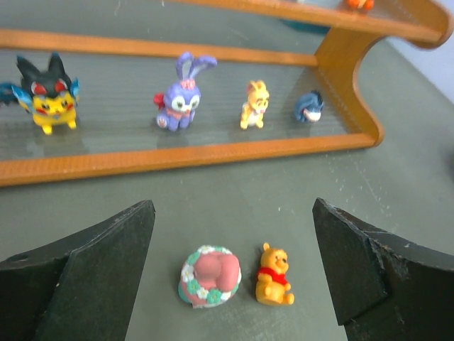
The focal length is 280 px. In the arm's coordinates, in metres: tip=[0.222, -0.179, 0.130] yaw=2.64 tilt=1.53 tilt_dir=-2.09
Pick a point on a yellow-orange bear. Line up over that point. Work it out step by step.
Yellow-orange bear: pixel (273, 283)
Spot straight below the gripper: (205, 250)
Gap right in the image ≈ 0.066 m
Gap up in the image ≈ -0.010 m
Image right, in the arm's axes = (cos(yaw), sin(yaw)) = (cos(2.64), sin(2.64)) = (-0.877, 0.481)
Image up, in the arm's axes = (-sin(yaw), cos(yaw)) = (-0.481, -0.877)
Move = gap right · image right + gap up · image up = 0.066 · (-0.877, 0.481) + (-0.010) · (-0.481, -0.877) = (-0.053, 0.041) m
Goal = tip + move = (0.222, -0.179) + (-0.053, 0.041) = (0.169, -0.138) m
Distance to move = √((-0.053)² + 0.041²) = 0.067 m
Lined up already (within 0.02 m)? 0.067 ≥ 0.02, so no
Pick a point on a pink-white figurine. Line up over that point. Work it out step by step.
Pink-white figurine: pixel (211, 276)
Spot straight below the gripper: (205, 250)
Gap right in the image ≈ 0.003 m
Gap up in the image ≈ -0.021 m
Image right, in the arm's axes = (cos(yaw), sin(yaw)) = (cos(2.64), sin(2.64)) = (-0.877, 0.481)
Image up, in the arm's axes = (-sin(yaw), cos(yaw)) = (-0.481, -0.877)
Move = gap right · image right + gap up · image up = 0.003 · (-0.877, 0.481) + (-0.021) · (-0.481, -0.877) = (0.007, 0.020) m
Goal = tip + move = (0.222, -0.179) + (0.007, 0.020) = (0.229, -0.159) m
Distance to move = √(0.007² + 0.020²) = 0.021 m
Lined up already (within 0.02 m)? 0.021 ≥ 0.02, so no
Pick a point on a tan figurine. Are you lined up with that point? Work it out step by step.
Tan figurine: pixel (254, 105)
Spot straight below the gripper: (205, 250)
Gap right in the image ≈ 0.045 m
Gap up in the image ≈ 0.170 m
Image right, in the arm's axes = (cos(yaw), sin(yaw)) = (cos(2.64), sin(2.64)) = (-0.877, 0.481)
Image up, in the arm's axes = (-sin(yaw), cos(yaw)) = (-0.481, -0.877)
Move = gap right · image right + gap up · image up = 0.045 · (-0.877, 0.481) + 0.170 · (-0.481, -0.877) = (-0.121, -0.127) m
Goal = tip + move = (0.222, -0.179) + (-0.121, -0.127) = (0.101, -0.306) m
Distance to move = √((-0.121)² + (-0.127)²) = 0.175 m
Lined up (within 0.02 m)? 0.175 ≥ 0.02, so no
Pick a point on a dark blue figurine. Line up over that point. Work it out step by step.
Dark blue figurine: pixel (308, 107)
Spot straight below the gripper: (205, 250)
Gap right in the image ≈ 0.120 m
Gap up in the image ≈ 0.198 m
Image right, in the arm's axes = (cos(yaw), sin(yaw)) = (cos(2.64), sin(2.64)) = (-0.877, 0.481)
Image up, in the arm's axes = (-sin(yaw), cos(yaw)) = (-0.481, -0.877)
Move = gap right · image right + gap up · image up = 0.120 · (-0.877, 0.481) + 0.198 · (-0.481, -0.877) = (-0.200, -0.116) m
Goal = tip + move = (0.222, -0.179) + (-0.200, -0.116) = (0.022, -0.295) m
Distance to move = √((-0.200)² + (-0.116)²) = 0.231 m
Lined up already (within 0.02 m)? 0.231 ≥ 0.02, so no
